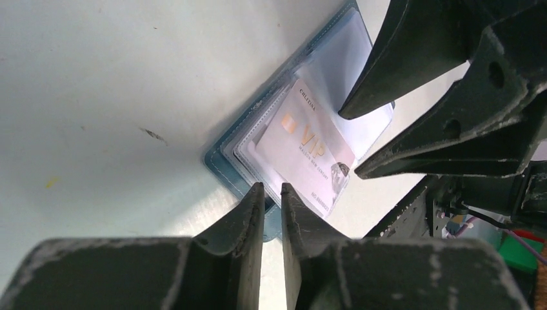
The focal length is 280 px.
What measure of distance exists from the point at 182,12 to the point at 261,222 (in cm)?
10.3

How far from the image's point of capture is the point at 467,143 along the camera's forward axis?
0.13 metres

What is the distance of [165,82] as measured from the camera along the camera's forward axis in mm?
131

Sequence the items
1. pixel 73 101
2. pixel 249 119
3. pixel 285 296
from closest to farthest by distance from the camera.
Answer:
pixel 73 101 < pixel 249 119 < pixel 285 296

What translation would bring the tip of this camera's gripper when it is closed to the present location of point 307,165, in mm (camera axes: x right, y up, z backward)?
(22, 12, -29)

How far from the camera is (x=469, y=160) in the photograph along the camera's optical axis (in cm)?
13.6

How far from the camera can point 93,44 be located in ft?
0.36

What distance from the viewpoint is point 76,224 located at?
118 mm

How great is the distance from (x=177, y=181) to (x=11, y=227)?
64mm

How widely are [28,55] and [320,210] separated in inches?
6.68

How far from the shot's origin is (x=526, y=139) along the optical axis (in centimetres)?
11.0

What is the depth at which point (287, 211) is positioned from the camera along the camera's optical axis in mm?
102

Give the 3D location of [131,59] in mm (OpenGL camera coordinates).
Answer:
(-62, 42, -120)

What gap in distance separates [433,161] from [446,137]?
0.05 metres

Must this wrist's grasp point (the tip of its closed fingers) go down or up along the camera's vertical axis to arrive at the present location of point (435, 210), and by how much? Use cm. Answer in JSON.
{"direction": "down", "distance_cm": 5.1}

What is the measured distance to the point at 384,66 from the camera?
15.6cm

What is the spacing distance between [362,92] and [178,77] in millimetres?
109

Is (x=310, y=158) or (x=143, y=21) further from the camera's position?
(x=310, y=158)

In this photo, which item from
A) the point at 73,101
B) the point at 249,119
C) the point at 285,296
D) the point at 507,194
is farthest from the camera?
the point at 507,194

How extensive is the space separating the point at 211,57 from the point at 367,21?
0.14 meters

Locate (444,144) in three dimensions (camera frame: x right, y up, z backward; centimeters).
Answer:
(7.2, 0.5, -11.7)

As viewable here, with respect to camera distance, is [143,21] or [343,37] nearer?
[143,21]

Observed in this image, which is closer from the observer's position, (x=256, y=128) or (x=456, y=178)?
(x=256, y=128)

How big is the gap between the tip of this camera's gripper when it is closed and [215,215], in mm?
39

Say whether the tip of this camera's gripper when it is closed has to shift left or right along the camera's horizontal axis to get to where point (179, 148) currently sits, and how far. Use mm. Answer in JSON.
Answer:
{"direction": "left", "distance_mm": 47}

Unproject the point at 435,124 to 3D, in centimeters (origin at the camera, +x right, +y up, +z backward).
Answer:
(6.8, 1.3, -11.6)

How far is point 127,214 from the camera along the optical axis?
13.0cm
